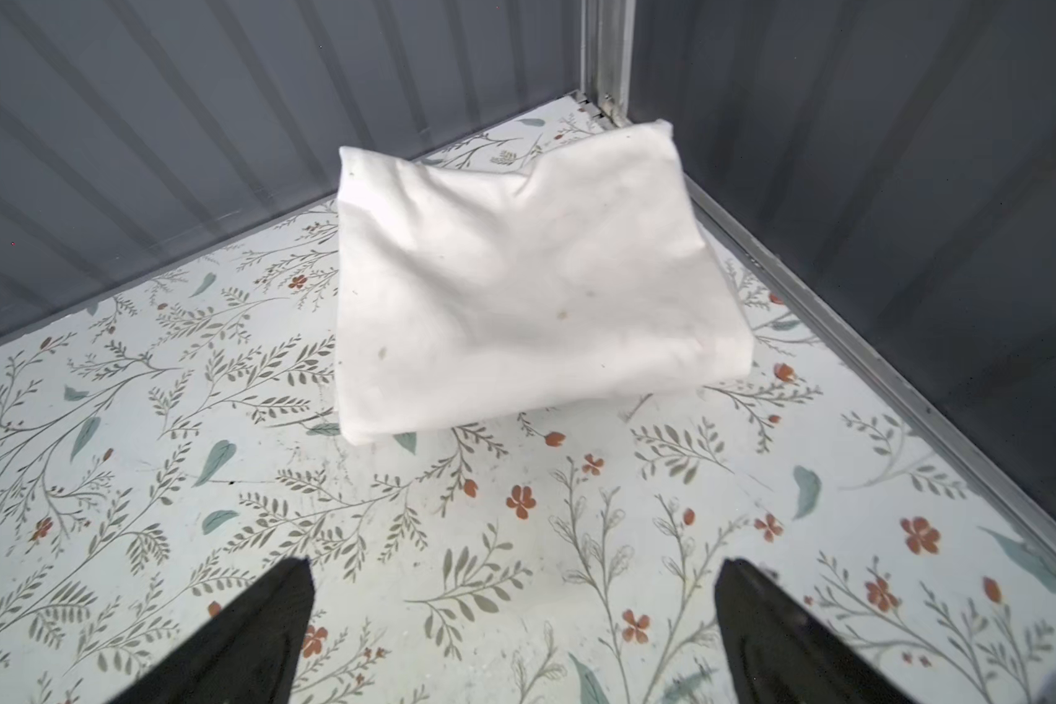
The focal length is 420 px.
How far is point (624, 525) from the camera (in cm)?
22.5
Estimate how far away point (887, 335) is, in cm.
28.3
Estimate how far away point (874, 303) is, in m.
0.284
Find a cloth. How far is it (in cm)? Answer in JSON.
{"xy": [530, 291], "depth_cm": 28.6}
